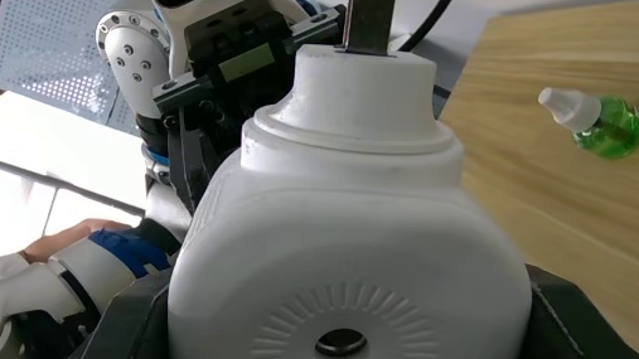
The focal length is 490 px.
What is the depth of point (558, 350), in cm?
6.9
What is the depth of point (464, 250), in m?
0.069
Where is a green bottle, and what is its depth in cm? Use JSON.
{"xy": [608, 125], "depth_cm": 36.9}
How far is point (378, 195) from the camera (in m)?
0.070
